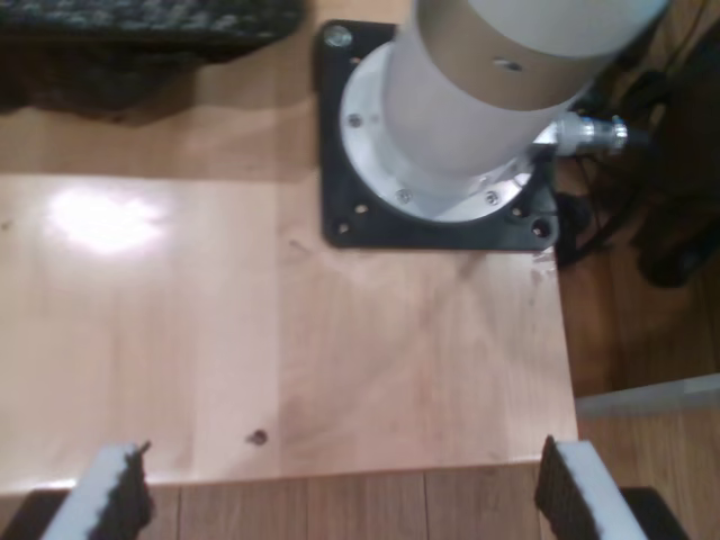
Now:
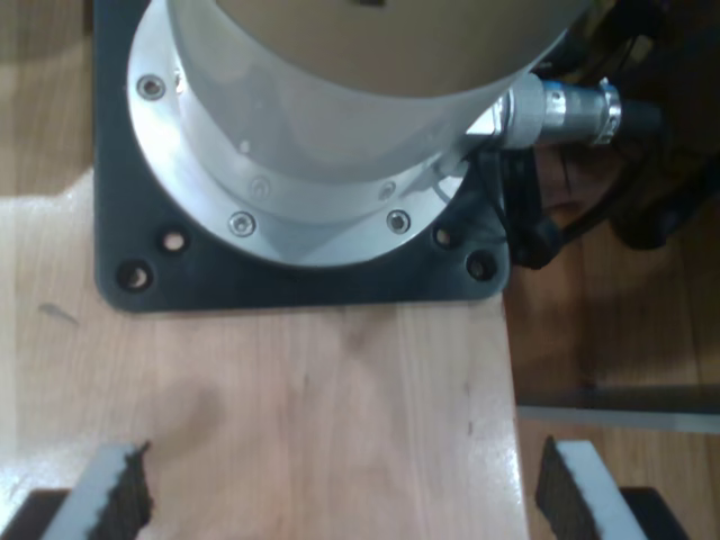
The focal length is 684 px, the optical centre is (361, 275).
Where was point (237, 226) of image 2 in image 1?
[401, 197]
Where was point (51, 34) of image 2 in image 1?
[292, 93]
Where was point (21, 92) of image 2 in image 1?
[278, 125]
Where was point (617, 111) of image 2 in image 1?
[623, 134]
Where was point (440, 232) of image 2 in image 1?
[515, 209]
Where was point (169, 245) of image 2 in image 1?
[358, 211]
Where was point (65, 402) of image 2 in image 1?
[304, 295]
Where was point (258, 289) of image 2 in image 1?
[412, 234]
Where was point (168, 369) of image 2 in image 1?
[358, 281]
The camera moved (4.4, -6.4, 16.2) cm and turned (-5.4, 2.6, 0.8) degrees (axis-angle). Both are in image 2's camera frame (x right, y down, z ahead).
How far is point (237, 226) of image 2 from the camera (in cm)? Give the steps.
In image 1: (401, 197)
Lens distortion: small
Corrected for the turn = (401, 197) rotated by (5.4, -2.6, -0.8) degrees = (369, 131)
Disparity in x = 369 − 237 = 132 px
Pixels from centre = 369 − 361 = 8 px
Depth = (focal length × move right − pixels from centre × move ahead) ÷ disparity = (684 × 4.4 − 8 × 16.2) ÷ 132 = (3009.6 − 129.6) ÷ 132 = 2880 ÷ 132 = 21.8 cm
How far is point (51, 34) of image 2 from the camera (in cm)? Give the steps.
In image 1: (292, 93)
Lens distortion: small
Corrected for the turn = (292, 93) rotated by (5.4, -2.6, -0.8) degrees = (255, 22)
Disparity in x = 255 − 51 = 204 px
Pixels from centre = 255 − 361 = -106 px
Depth = (focal length × move right − pixels from centre × move ahead) ÷ disparity = (684 × 4.4 − (-106) × 16.2) ÷ 204 = (3009.6 − (-1717.2)) ÷ 204 = 4726.8 ÷ 204 = 23.2 cm
